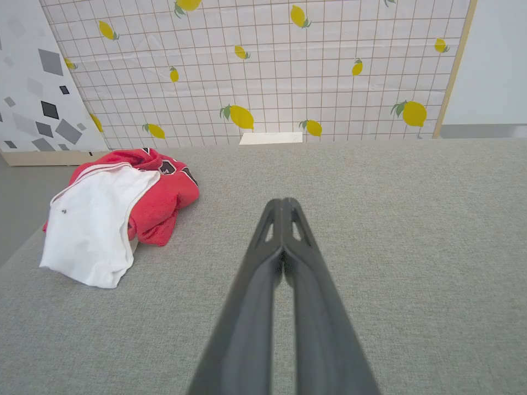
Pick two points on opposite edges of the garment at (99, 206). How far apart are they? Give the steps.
Physical span ≈ 12.2 cm
Edges: (76, 280), (113, 163)
Span in the image = √((113 - 76)² + (280 - 163)²) = 123 px
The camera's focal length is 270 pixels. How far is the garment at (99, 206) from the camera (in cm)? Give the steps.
Depth = focal length × physical span / span in the image = 270 × 12.2 / 123 = 26.8 cm
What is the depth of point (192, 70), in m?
0.862
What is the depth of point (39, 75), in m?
0.910
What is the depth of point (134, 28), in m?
0.800
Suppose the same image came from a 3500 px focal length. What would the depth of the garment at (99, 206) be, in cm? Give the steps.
Depth = focal length × physical span / span in the image = 3500 × 12.2 / 123 = 347.2 cm
